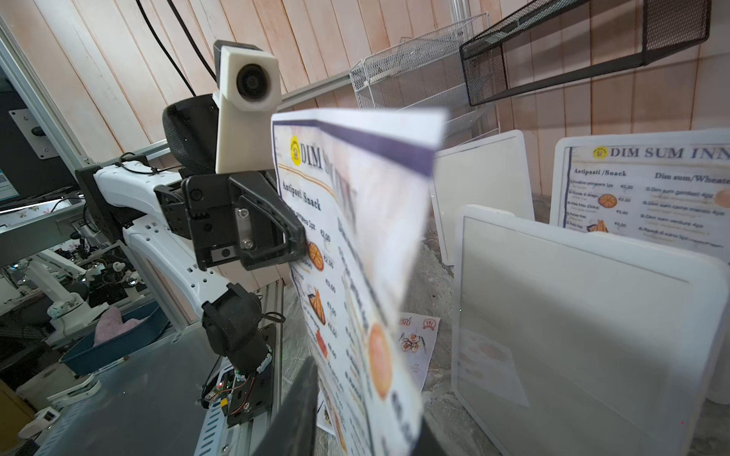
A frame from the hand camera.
- If x-coordinates increased from the right edge toward the left edge, would the colourful Special Menu at (650, 190) have a lower x-coordinate than the DIM SUM INN menu at (353, 160)?
- Yes.
- Stitching this image onto the left end of a panorama, would the colourful Special Menu at (650, 190) sit nearer the stitch line than the far edge?
- Yes.
